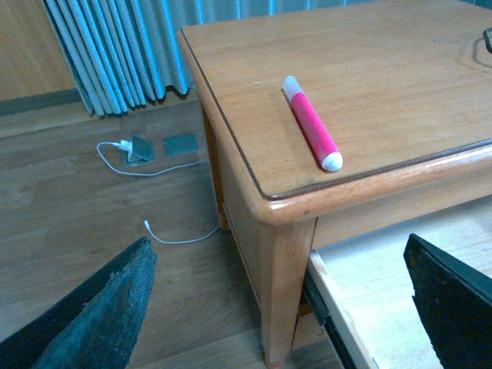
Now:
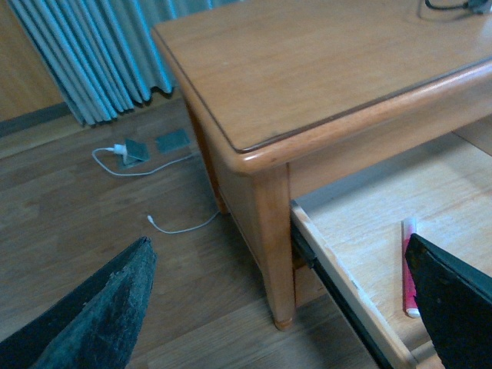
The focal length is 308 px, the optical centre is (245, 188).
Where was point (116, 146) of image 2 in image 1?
[122, 142]
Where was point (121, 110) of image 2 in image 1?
[133, 105]
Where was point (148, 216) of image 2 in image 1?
[145, 221]
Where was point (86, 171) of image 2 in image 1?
[87, 164]
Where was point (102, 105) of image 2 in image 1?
[114, 97]
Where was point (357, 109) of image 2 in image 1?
[409, 163]
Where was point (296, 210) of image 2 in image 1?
[314, 258]
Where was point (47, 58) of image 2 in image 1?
[64, 43]
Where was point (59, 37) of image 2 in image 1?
[80, 23]
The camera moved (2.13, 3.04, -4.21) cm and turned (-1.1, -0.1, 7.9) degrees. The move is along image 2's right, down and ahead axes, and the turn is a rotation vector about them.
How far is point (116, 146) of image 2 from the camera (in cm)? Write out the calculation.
Match in image 1: (122, 142)
Lens distortion: small
Without the rotation = (122, 142) rotated by (1.1, 0.1, -7.9) degrees = (117, 153)
Shift in y = 153 − 146 = 7 px, too small to triangulate
Estimated depth ≈ 110.4 cm
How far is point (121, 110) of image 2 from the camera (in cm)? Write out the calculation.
Match in image 1: (133, 105)
Lens distortion: small
Without the rotation = (133, 105) rotated by (1.1, 0.1, -7.9) degrees = (122, 115)
Shift in y = 115 − 110 = 5 px, too small to triangulate
Estimated depth ≈ 130.2 cm
